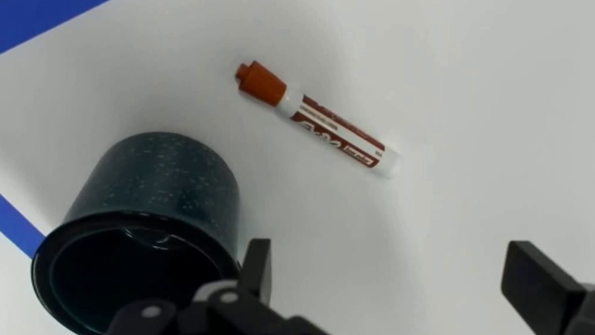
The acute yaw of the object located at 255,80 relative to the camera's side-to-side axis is 36 degrees.
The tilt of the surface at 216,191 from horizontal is 86 degrees.
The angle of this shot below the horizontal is 59 degrees.
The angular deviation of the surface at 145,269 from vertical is 1 degree.
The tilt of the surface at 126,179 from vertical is 2 degrees.
